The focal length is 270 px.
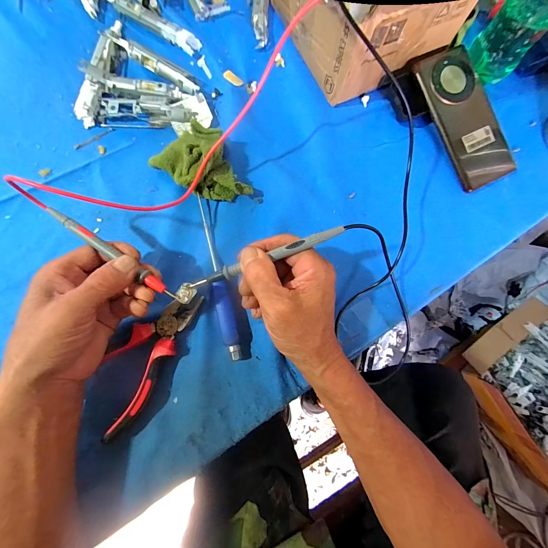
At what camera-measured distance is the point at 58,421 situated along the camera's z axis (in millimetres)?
224

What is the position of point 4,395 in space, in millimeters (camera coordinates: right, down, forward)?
(-198, 89, 202)

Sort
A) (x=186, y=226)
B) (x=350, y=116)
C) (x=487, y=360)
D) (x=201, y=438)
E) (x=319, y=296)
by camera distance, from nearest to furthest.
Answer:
(x=319, y=296)
(x=201, y=438)
(x=186, y=226)
(x=350, y=116)
(x=487, y=360)

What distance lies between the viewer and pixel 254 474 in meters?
0.406

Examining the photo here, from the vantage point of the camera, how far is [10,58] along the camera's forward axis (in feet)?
1.167

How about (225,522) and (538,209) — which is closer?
(538,209)

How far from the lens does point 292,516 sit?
1.330 ft

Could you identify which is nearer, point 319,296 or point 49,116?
point 319,296

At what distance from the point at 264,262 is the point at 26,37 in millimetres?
460

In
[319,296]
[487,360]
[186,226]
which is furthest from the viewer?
[487,360]

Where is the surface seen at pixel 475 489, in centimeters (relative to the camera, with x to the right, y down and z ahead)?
(27.7, 29.7, 37.8)

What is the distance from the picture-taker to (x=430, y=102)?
328mm

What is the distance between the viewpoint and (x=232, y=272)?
0.816 feet

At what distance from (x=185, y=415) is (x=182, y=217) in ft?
0.699

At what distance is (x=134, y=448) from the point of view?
0.891ft

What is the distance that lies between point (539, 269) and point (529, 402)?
0.349 meters

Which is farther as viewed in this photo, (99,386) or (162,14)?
(162,14)

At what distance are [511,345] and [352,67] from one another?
2.598ft

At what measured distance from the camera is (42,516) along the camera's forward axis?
0.705 feet

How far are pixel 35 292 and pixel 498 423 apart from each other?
39.32 inches

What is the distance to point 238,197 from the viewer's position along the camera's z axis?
0.324 metres

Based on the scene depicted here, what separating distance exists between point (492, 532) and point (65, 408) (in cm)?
35.7

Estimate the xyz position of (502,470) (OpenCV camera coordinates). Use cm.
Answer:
(67.5, 58.0, 81.1)
